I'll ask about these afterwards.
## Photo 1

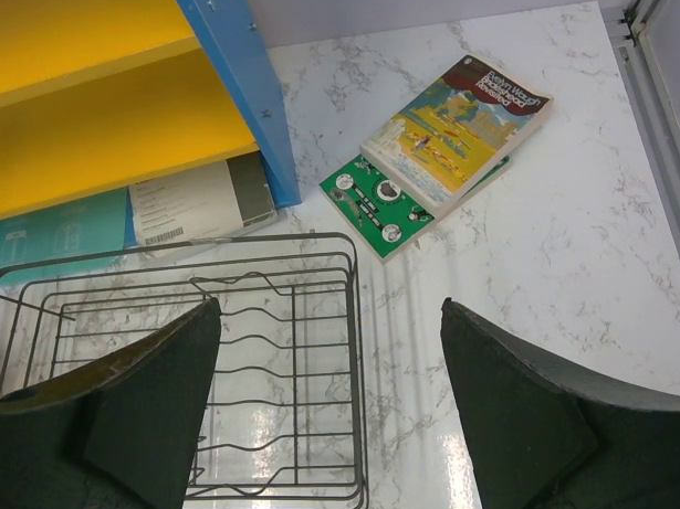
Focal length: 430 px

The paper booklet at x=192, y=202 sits 558mm from the camera.
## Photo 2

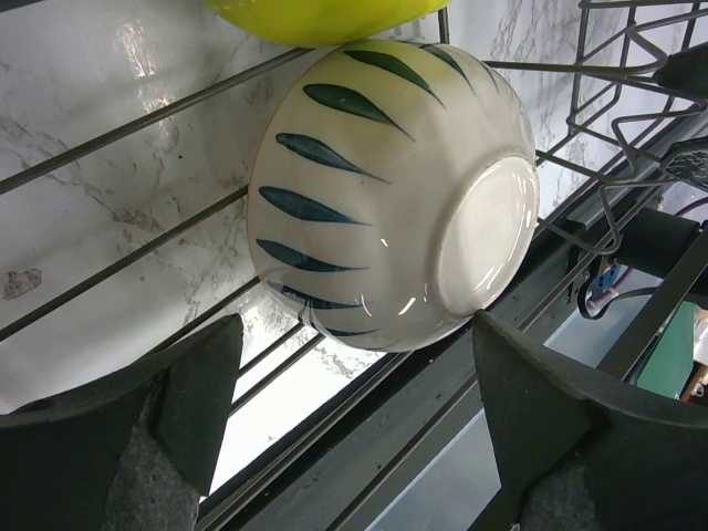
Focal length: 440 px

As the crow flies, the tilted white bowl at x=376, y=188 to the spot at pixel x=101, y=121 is 80mm.
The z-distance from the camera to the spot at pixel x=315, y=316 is 133mm.
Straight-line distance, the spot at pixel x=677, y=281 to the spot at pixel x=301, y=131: 191mm.
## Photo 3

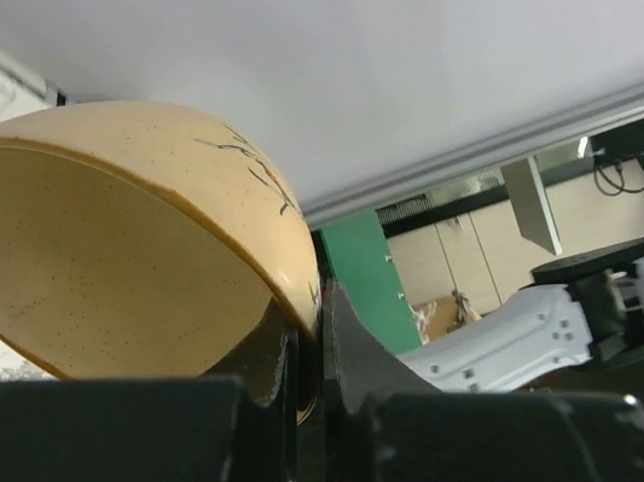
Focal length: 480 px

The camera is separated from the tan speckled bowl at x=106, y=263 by 161mm.
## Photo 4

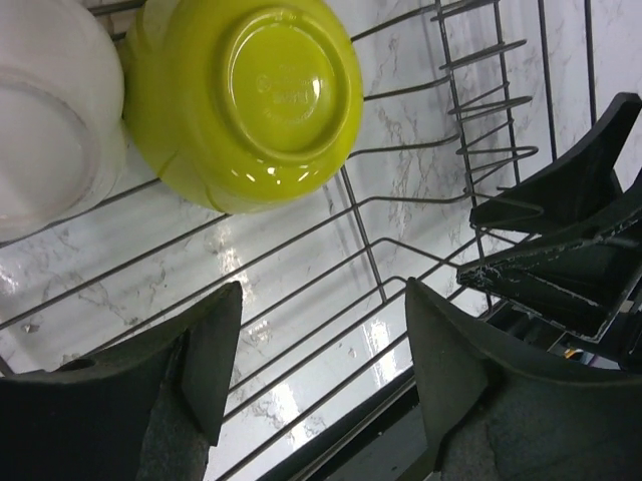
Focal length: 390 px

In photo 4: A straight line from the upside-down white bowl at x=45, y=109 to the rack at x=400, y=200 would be 229mm long.
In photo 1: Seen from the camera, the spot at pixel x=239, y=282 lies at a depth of 536mm.
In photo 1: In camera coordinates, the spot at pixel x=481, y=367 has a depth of 108mm.
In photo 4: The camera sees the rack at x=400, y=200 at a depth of 297mm.
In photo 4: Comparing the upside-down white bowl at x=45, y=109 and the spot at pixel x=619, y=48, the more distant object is the spot at pixel x=619, y=48.
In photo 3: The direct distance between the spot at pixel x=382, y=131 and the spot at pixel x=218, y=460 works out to 543mm.
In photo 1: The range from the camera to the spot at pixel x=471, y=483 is 426mm.
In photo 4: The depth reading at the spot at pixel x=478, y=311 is 379mm.
